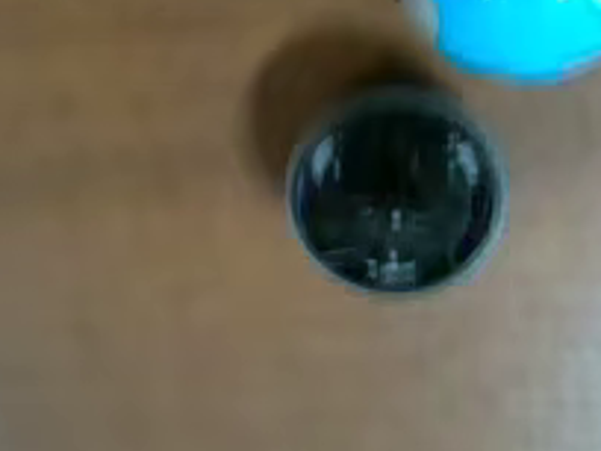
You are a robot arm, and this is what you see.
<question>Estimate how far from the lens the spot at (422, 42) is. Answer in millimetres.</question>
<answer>245</answer>
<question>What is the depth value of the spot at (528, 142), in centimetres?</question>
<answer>25.2</answer>
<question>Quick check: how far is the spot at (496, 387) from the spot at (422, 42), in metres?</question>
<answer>0.097</answer>
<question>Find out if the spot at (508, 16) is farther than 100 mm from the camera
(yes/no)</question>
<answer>yes</answer>
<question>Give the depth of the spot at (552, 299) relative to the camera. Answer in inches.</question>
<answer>10.4</answer>
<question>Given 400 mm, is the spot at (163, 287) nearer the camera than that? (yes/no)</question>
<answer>yes</answer>
